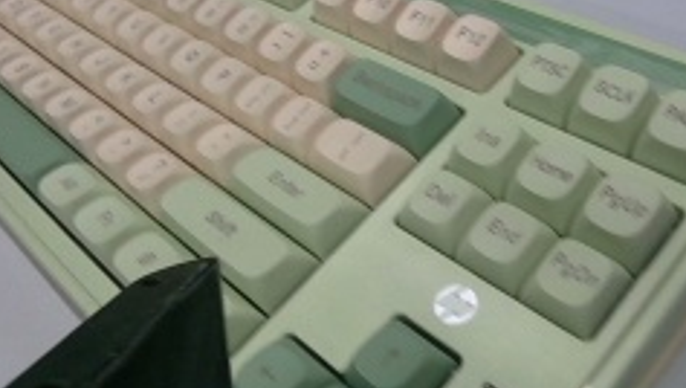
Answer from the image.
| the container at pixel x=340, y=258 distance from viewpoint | Not in the image. |
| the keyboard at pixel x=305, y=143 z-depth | 7.1 inches. |
